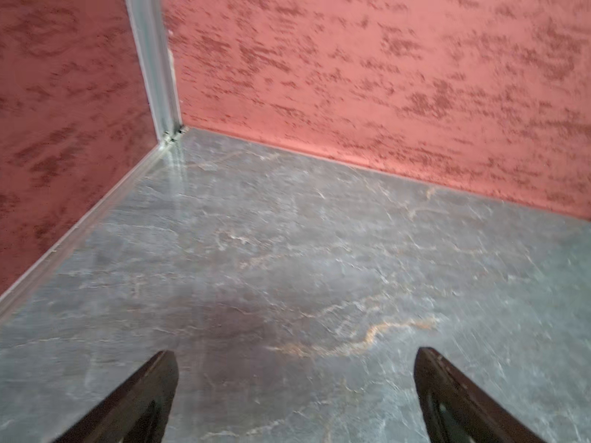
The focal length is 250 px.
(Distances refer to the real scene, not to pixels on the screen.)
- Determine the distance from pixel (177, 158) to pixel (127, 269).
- 18.9 centimeters.
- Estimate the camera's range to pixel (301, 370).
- 21.3 centimeters.
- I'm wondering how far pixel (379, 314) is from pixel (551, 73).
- 40.4 centimeters.
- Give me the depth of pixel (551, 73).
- 34.6 centimeters.
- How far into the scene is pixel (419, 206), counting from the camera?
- 39.4 centimeters.
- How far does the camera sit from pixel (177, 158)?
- 38.0 centimeters.
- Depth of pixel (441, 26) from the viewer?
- 33.2 centimeters.
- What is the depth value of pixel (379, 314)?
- 26.0 centimeters.
